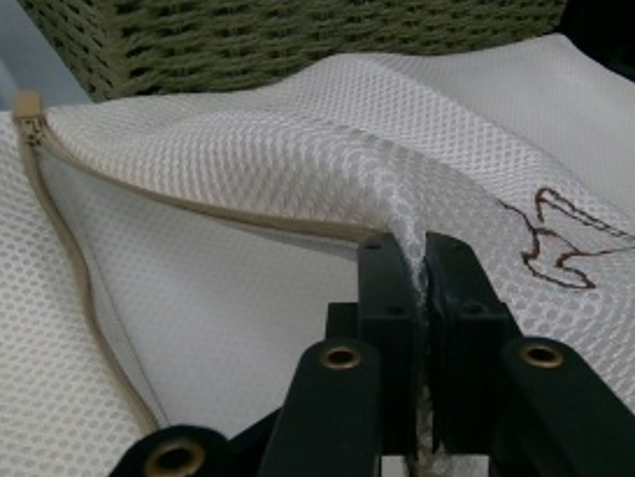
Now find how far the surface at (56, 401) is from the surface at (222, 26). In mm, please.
It's about 185 mm.
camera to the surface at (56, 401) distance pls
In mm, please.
That's 186 mm.
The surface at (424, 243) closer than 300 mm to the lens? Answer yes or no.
Yes.
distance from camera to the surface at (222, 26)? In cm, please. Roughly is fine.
The depth is 26 cm.
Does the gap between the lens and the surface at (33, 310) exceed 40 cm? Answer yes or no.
No.
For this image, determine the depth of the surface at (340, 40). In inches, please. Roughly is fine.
Maybe 12 in.
